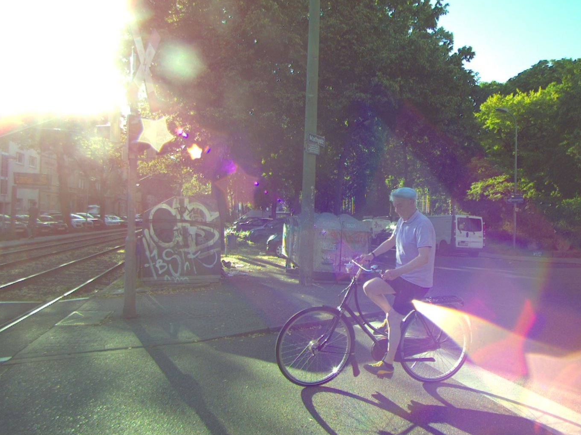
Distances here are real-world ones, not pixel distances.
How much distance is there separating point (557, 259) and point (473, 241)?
350 centimetres

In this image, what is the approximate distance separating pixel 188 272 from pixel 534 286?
316 inches

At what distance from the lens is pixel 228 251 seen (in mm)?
16012

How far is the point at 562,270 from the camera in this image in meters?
13.1

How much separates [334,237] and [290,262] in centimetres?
350

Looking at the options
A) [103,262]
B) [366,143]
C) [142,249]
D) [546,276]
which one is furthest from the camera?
[366,143]

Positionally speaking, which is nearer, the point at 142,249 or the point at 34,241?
the point at 142,249

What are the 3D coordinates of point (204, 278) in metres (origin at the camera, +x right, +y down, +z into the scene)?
(-1.83, 1.25, 9.04)

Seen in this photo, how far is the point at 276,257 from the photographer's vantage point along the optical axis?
14.6m

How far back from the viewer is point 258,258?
14099mm

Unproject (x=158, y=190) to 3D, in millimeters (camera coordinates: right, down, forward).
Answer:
(-23231, -4642, 74522)

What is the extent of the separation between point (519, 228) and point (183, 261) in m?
19.3

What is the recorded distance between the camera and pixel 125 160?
6180mm

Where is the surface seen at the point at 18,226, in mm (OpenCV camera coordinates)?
(-15107, 478, 23799)

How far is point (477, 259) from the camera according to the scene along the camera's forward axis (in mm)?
16709

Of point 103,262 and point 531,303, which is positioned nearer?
point 531,303

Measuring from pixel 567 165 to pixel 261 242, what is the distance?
73.4ft

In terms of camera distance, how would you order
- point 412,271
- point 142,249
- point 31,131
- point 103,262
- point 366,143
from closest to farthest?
1. point 412,271
2. point 142,249
3. point 103,262
4. point 366,143
5. point 31,131

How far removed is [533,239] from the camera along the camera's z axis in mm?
20350

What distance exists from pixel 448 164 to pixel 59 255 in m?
23.1

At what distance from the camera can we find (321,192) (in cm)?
6234

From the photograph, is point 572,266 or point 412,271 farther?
point 572,266

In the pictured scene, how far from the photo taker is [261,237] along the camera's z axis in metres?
19.7
